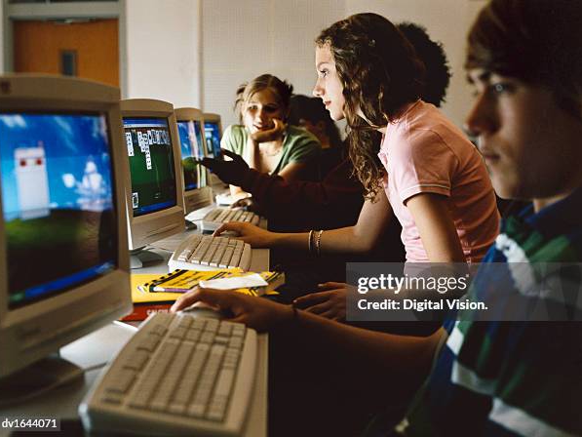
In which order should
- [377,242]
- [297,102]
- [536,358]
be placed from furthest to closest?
1. [297,102]
2. [377,242]
3. [536,358]

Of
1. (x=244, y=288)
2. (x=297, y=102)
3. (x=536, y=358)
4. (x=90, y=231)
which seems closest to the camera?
(x=536, y=358)

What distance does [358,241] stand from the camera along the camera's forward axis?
2.15 m

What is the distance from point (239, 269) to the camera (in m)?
1.63

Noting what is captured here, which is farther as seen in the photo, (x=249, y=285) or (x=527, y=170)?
(x=249, y=285)

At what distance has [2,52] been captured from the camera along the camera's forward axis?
205 inches

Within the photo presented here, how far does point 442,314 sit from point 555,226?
920 millimetres

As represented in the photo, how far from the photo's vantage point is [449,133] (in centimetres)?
159

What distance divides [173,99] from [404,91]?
3.72 m

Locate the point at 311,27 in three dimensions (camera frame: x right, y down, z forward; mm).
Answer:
(168, -1563, 5058)

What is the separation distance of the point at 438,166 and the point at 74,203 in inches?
35.4

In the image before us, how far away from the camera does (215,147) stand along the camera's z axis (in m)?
3.44

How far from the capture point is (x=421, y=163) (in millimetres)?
1512

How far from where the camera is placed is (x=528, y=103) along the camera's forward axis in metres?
0.78

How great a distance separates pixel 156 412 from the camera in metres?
0.71

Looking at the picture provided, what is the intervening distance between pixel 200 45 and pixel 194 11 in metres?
0.28

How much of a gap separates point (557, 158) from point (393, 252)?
4.68 ft

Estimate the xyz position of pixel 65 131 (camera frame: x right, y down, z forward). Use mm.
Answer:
(-347, -134, 950)

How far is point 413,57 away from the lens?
1.81m

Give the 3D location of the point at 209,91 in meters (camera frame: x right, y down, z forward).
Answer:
(-0.69, -1.07, 5.17)

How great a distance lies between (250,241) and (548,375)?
1470mm

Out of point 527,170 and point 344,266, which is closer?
point 527,170

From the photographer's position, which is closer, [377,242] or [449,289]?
[449,289]
